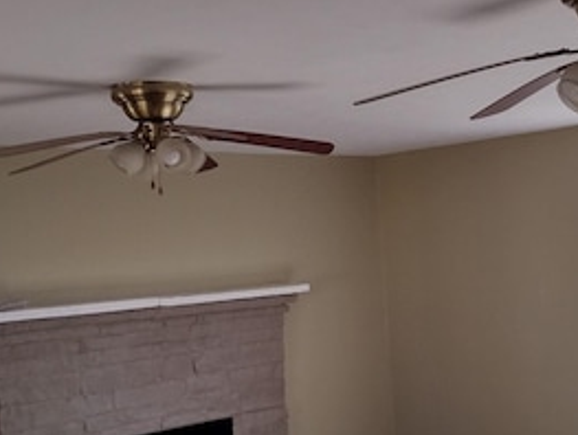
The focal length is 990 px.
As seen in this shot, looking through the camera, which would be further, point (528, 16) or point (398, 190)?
point (398, 190)

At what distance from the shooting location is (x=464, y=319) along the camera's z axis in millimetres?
6314

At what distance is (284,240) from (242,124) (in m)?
1.68

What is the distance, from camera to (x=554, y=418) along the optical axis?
5.81 metres

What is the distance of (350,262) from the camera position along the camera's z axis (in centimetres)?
669

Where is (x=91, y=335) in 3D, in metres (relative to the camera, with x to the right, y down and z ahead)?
(-1.03, 0.63, 5.41)

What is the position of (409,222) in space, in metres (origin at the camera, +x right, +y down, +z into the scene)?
(0.82, 0.04, 6.65)

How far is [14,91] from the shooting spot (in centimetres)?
371

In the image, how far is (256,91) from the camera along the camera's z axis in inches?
154

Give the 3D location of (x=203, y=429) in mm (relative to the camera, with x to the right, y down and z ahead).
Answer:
(-513, 1293, 6100)

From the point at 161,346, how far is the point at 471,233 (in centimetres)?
204

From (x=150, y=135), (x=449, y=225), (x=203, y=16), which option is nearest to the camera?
(x=203, y=16)

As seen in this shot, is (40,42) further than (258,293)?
No

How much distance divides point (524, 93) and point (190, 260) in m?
3.44

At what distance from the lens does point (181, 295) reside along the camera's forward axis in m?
5.78

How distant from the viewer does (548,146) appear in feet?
19.0

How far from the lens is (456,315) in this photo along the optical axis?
6369mm

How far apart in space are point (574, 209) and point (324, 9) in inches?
133

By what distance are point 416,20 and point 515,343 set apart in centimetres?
357

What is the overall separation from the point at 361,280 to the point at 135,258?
1.70 meters

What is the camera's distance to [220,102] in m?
4.14

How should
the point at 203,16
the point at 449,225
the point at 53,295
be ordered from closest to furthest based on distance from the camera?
the point at 203,16 → the point at 53,295 → the point at 449,225
